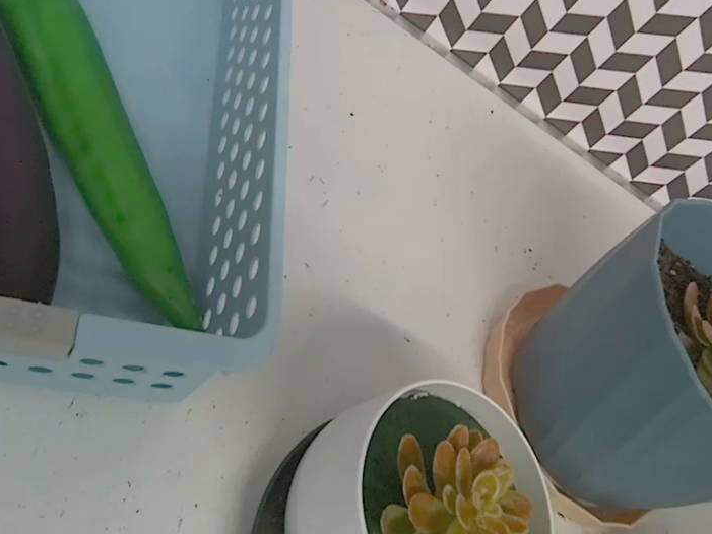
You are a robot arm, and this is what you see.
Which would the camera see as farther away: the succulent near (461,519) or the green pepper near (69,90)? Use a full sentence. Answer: Comparing the green pepper near (69,90) and the succulent near (461,519), the more distant object is the green pepper.
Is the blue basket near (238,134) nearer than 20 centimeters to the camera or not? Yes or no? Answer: No
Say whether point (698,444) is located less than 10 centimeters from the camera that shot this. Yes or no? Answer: No
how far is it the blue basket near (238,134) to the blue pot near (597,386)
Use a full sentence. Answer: The segment joining the blue basket near (238,134) and the blue pot near (597,386) has a length of 21.0 centimeters.
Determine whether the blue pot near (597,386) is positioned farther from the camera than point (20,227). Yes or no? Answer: Yes
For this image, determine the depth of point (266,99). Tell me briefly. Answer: The distance between the lens and point (266,99) is 31.9 centimeters.
